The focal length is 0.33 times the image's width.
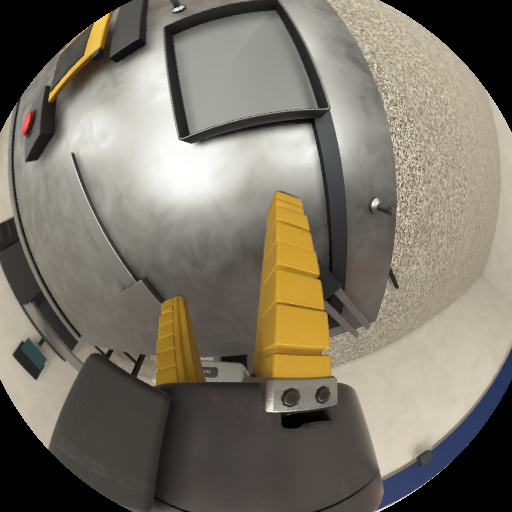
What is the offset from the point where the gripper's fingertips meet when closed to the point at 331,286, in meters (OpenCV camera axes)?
(0.112, 0.017, 0.086)

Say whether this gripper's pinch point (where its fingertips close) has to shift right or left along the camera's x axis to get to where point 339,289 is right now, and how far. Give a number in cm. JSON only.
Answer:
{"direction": "right", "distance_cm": 13.0}

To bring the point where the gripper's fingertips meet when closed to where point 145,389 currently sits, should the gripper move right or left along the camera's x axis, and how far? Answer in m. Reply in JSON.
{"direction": "left", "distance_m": 0.020}

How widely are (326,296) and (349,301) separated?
0.181 ft

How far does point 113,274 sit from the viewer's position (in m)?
0.24

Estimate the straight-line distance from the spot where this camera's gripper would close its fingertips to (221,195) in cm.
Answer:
11.9

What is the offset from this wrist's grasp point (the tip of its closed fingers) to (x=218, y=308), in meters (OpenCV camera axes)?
(-0.058, 0.061, 0.132)

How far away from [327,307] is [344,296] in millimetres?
33

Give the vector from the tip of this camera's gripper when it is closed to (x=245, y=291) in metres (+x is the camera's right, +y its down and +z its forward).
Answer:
(-0.012, 0.028, 0.117)

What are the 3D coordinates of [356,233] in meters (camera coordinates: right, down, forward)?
(0.146, -0.033, 0.218)

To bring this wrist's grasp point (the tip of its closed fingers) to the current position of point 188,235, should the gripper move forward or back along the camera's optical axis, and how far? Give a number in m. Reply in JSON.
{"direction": "forward", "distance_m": 0.075}

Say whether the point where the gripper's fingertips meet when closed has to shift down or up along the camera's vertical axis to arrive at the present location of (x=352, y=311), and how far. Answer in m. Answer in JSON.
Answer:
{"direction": "down", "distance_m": 0.072}

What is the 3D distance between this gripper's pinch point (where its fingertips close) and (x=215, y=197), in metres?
0.12

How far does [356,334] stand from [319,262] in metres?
0.22

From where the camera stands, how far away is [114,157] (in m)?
0.16

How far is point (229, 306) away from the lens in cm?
26.9

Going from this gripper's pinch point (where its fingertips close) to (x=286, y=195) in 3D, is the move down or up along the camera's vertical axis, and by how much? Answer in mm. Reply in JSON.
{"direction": "up", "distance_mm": 61}

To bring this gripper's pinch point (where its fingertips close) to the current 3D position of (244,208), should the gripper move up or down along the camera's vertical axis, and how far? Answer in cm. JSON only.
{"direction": "up", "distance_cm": 8.4}

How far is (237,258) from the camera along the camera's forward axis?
9.09 inches

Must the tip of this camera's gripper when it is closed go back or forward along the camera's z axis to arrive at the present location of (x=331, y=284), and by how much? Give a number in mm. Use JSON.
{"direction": "forward", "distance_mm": 85}
